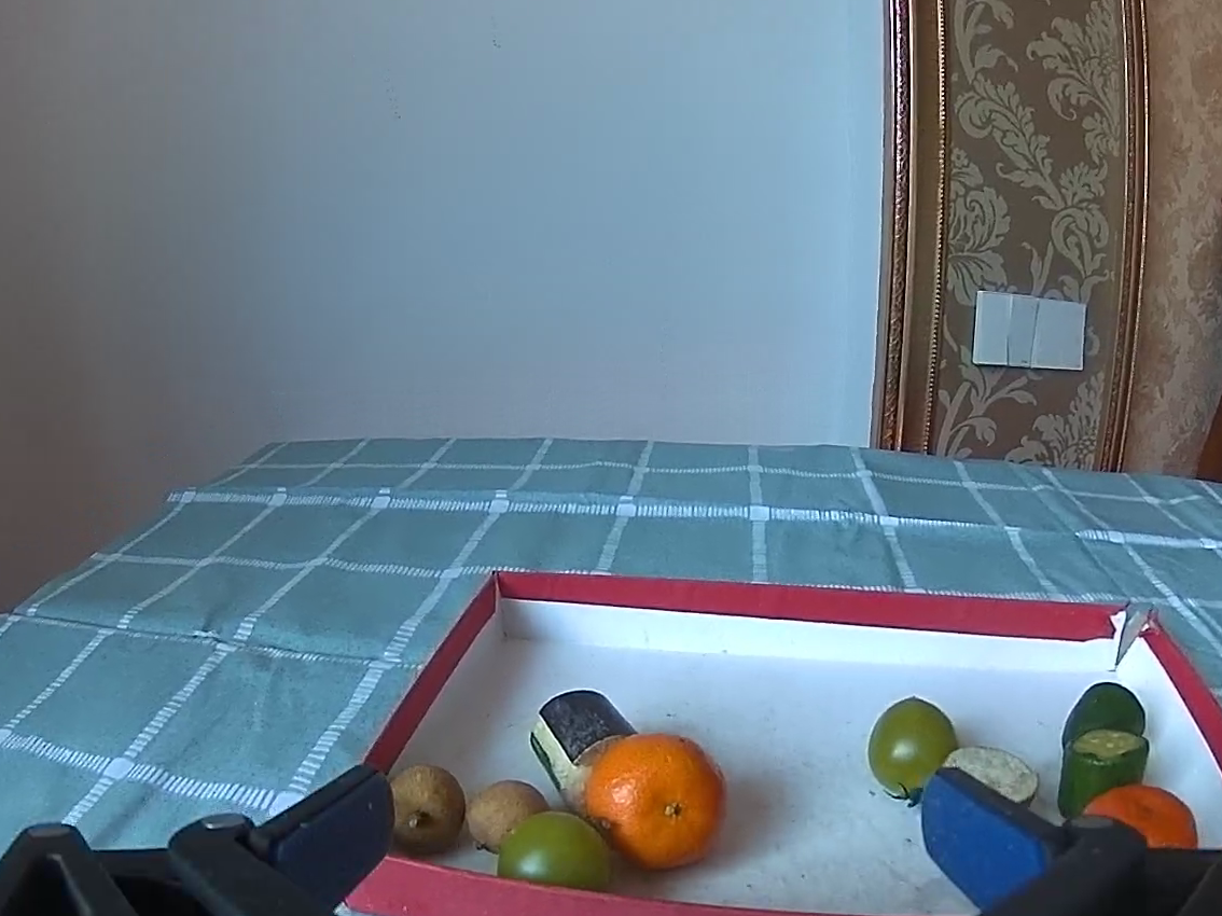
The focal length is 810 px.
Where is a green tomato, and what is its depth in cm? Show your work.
Pixel: (556, 850)
Edges: (501, 842), (613, 855)
Span in the image = √((613 - 501)² + (855 - 842)²) = 113 px
Real span ≈ 3.3 cm
Depth = focal length × real span / span in the image = 810 × 3.3 / 113 = 23.7 cm
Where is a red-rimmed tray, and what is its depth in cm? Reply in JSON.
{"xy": [791, 602], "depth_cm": 36.5}
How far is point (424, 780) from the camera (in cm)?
24.7
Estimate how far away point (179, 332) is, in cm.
77.2
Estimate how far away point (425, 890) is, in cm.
21.2
